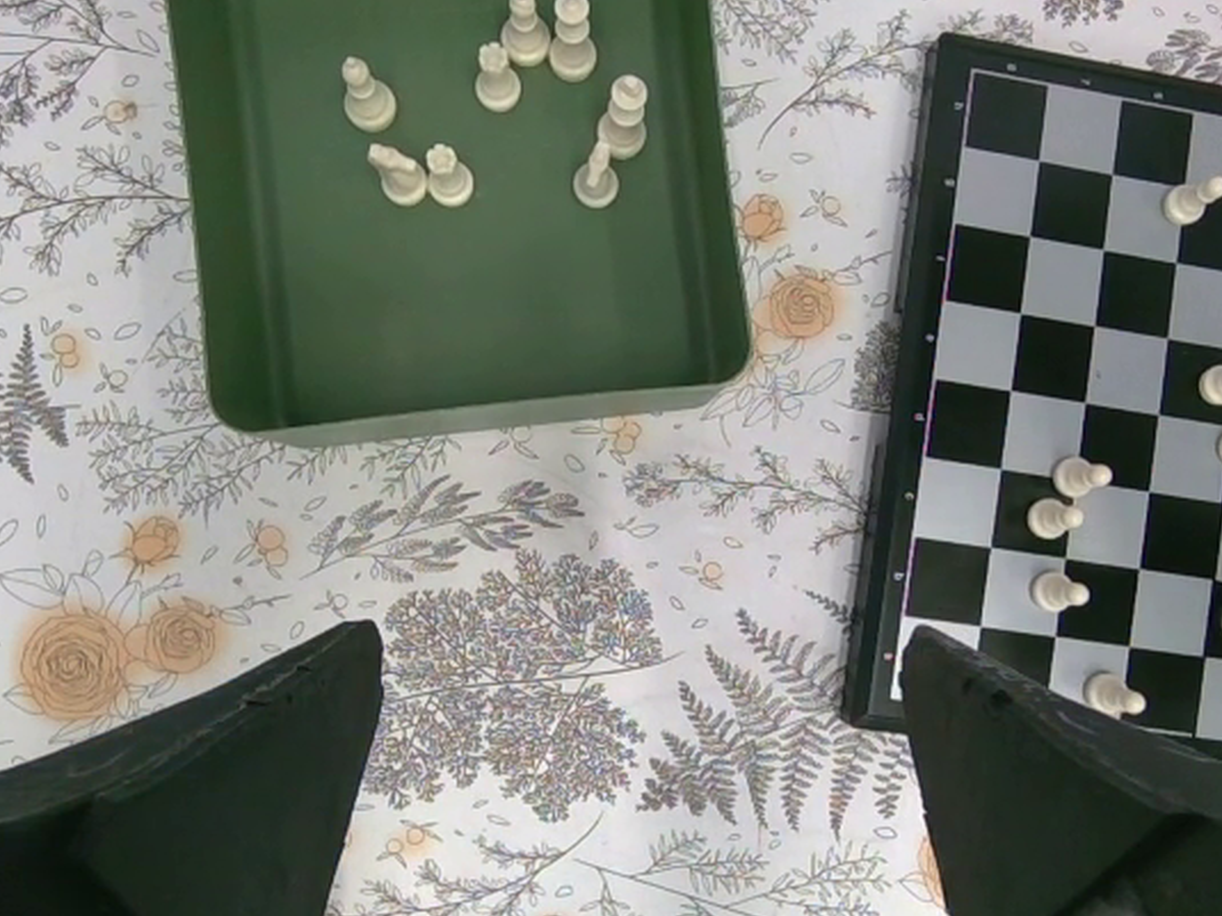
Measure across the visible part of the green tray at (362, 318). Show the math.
Actual size ≈ 18.8 cm
Opposite edges: (194, 213), (721, 159)
Apparent size = √((721 - 194)² + (213 - 159)²) = 530 px
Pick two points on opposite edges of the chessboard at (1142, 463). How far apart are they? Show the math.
Actual size ≈ 24.7 cm
Opposite edges: (1117, 676), (1189, 82)
Apparent size = √((1189 - 1117)² + (676 - 82)²) = 598 px
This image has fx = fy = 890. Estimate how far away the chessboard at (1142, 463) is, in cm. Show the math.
Depth = focal length · actual size / apparent size = 890 · 24.7 / 598 = 36.8 cm
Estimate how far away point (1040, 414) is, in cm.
35.6
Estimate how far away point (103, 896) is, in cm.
7.4
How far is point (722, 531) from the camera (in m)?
0.36
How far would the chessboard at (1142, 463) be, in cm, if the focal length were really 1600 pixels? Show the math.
Depth = focal length · actual size / apparent size = 1600 · 24.7 / 598 = 66.1 cm
